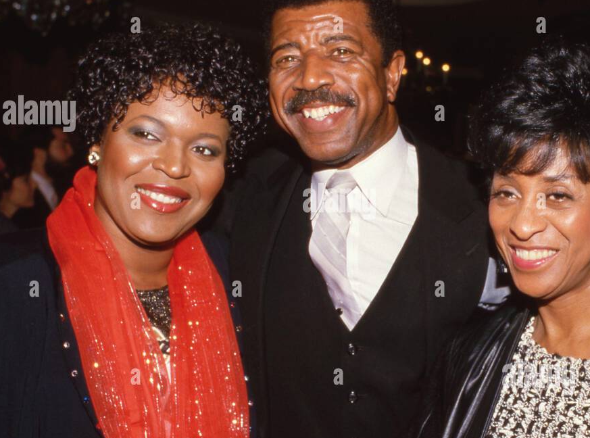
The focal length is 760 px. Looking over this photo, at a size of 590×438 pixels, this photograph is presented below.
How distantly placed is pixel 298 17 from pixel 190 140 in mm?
475

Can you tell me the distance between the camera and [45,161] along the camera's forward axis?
4.88 metres

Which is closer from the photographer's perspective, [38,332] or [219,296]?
[38,332]

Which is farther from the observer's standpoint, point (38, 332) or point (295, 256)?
point (295, 256)

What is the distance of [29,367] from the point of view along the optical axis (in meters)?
1.68

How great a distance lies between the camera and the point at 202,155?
1.85 meters

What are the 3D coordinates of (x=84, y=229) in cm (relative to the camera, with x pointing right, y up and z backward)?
(-51, -3, -189)

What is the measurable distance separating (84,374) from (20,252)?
32cm

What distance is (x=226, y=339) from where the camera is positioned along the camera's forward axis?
1968 millimetres

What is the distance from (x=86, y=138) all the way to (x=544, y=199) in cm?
111

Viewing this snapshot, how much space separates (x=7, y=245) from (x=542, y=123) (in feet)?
4.01

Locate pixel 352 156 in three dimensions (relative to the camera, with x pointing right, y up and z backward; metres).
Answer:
(0.16, 0.17, -2.05)

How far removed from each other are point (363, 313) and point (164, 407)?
21.3 inches

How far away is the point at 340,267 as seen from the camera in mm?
1996

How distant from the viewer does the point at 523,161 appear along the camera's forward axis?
1500mm

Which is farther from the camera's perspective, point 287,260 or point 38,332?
point 287,260

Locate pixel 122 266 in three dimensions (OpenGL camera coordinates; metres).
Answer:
(-0.42, -0.12, -1.89)

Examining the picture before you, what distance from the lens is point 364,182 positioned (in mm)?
2049

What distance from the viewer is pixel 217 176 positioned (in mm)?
1857

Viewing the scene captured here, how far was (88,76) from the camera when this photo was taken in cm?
189

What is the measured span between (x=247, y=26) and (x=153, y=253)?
25.2 ft
